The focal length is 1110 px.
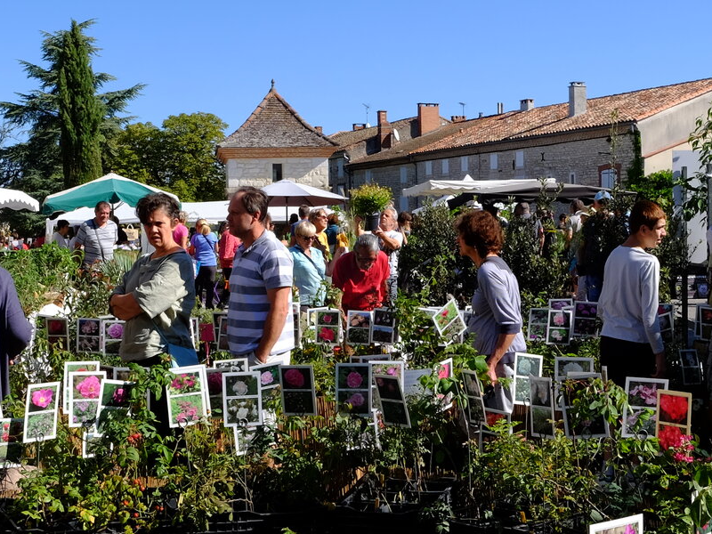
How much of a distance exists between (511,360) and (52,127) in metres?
48.4

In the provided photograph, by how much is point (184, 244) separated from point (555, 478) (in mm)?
6611

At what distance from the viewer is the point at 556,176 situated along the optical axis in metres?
41.7

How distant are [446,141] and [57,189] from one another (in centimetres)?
1794

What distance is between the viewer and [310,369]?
3.77 meters

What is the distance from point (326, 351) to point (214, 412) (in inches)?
74.9

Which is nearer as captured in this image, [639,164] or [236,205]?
[236,205]

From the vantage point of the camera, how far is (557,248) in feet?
36.7

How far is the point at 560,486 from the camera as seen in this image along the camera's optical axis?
337cm

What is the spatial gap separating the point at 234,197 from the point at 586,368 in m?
1.61

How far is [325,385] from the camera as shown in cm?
466

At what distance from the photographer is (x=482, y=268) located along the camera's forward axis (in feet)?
15.6

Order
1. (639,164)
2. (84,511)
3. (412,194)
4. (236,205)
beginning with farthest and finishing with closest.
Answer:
(639,164) > (412,194) > (236,205) > (84,511)

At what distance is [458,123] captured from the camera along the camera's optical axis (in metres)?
59.5

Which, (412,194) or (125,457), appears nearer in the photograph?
(125,457)

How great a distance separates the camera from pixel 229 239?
11158 millimetres

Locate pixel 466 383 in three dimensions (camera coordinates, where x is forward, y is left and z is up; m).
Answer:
(3.71, -0.36, -0.38)

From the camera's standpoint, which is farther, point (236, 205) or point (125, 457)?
point (236, 205)

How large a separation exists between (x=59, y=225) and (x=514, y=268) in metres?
11.3

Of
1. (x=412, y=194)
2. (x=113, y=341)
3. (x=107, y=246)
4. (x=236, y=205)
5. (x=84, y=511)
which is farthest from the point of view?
(x=412, y=194)

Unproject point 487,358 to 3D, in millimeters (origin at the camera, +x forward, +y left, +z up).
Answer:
(4717, -549, -383)

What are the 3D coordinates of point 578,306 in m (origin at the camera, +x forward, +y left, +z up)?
(6.07, -1.20, -0.21)

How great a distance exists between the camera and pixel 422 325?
481cm
